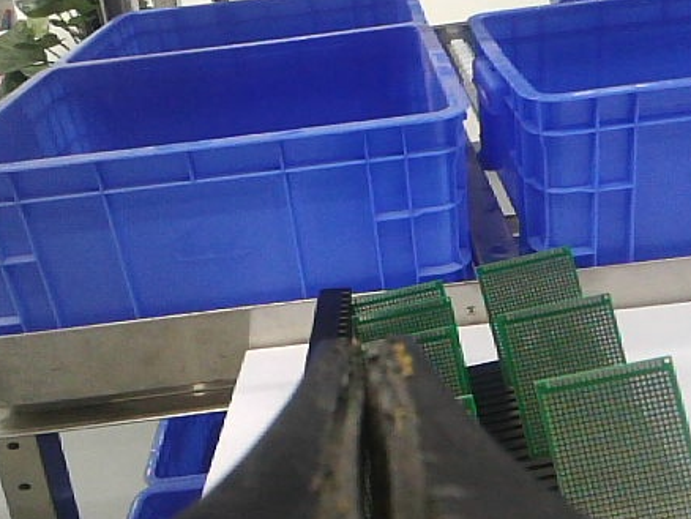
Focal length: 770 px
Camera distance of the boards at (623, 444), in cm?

Seen from the camera, the boards at (623, 444) lies at a depth of 34.1 cm.

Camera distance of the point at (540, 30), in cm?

Seen from the camera, the point at (540, 30) lies at a depth of 82.7 cm.

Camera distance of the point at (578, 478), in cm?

Seen from the camera, the point at (578, 478) lies at a depth of 34.3 cm.

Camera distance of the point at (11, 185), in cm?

Seen from the camera, the point at (11, 185) lies at a depth of 58.1 cm.

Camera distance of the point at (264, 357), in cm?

Seen from the camera, the point at (264, 357) lies at a depth of 62.8 cm.

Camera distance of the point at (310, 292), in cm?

Seen from the camera, the point at (310, 292) lies at a depth of 63.9 cm.

